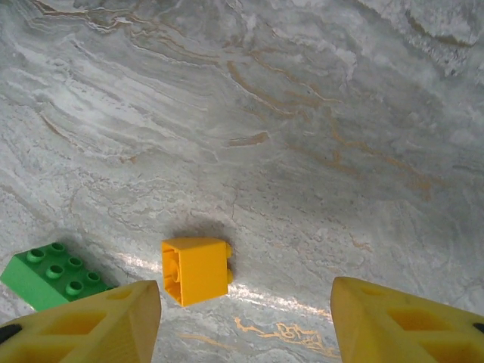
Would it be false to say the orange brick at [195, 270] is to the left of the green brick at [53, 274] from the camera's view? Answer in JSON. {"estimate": "yes"}
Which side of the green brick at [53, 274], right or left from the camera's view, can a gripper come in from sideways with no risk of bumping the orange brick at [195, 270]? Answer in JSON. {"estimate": "left"}
